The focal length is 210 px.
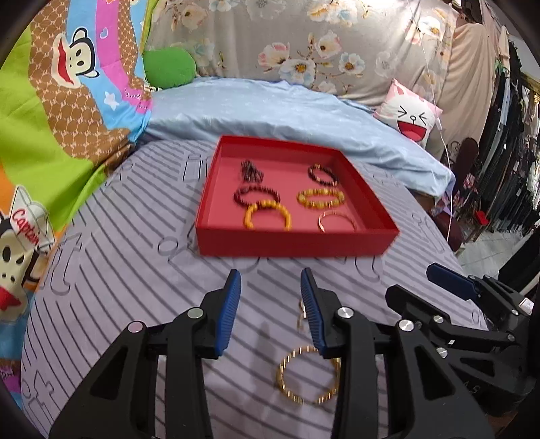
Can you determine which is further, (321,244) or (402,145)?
(402,145)

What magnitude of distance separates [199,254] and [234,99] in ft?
2.129

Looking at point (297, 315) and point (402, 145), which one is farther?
point (402, 145)

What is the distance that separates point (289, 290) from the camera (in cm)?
20.7

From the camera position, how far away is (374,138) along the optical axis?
0.628 m

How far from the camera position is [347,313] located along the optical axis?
0.241ft

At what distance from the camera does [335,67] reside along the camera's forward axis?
38.35 inches

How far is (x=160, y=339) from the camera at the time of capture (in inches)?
2.53

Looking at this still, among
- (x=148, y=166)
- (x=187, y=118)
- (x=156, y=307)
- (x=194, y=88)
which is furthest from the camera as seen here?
(x=194, y=88)

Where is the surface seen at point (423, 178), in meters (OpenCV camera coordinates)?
(0.556, -0.150, 0.588)

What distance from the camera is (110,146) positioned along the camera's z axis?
1.044 ft

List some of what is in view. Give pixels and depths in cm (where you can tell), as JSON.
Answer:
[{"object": "thin gold bangle", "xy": [336, 221]}, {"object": "cartoon blanket", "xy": [50, 118]}, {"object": "pink pillow", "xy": [409, 112], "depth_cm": 88.2}, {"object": "green cushion", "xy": [168, 68], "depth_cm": 74.7}, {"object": "red tray", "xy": [290, 241], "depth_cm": 21.3}, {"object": "light blue quilt", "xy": [270, 108], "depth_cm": 63.2}]

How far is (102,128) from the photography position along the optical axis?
33.5 centimetres

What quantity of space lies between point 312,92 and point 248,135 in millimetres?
800

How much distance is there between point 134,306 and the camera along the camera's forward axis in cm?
16.0

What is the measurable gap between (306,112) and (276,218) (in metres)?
0.559

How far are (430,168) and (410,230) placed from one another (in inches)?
19.93

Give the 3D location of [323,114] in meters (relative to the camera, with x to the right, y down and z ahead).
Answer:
(0.211, -0.410, 0.719)
